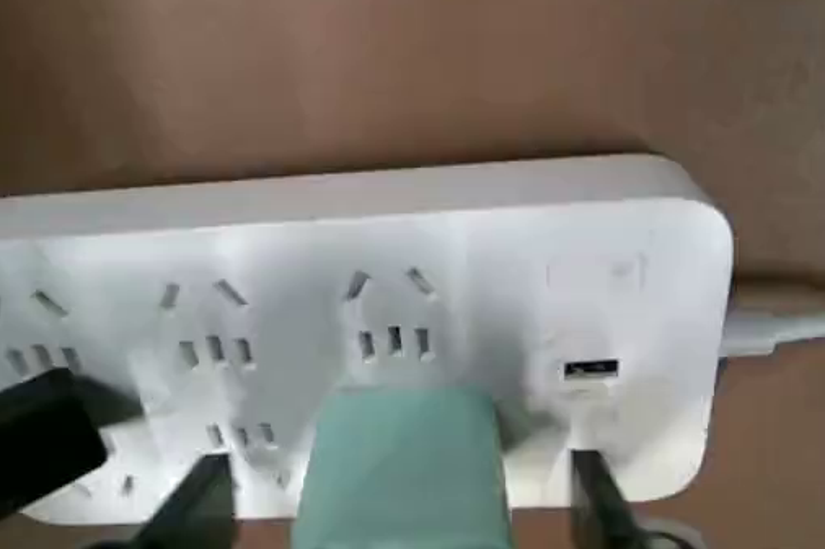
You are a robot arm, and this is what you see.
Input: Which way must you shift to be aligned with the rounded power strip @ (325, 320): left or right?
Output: left
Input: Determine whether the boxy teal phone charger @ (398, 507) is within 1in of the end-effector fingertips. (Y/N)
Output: N
